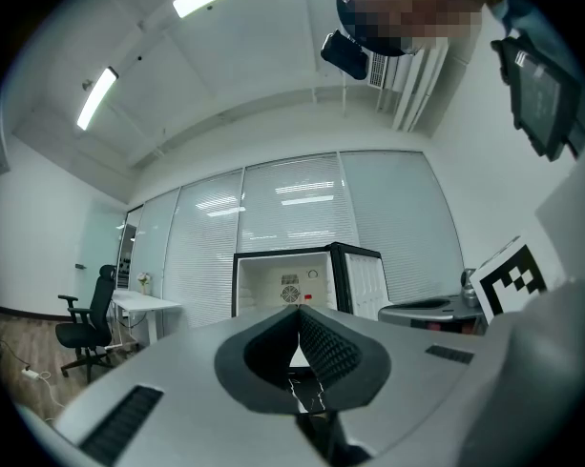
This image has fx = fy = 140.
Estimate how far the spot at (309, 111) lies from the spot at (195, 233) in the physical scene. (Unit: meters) 2.16 m
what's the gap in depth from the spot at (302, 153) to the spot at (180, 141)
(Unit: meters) 0.59 m
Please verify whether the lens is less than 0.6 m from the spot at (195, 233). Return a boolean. false
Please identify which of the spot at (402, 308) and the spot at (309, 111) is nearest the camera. the spot at (402, 308)
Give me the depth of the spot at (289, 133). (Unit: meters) 1.57 m
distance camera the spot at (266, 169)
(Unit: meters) 1.50 m
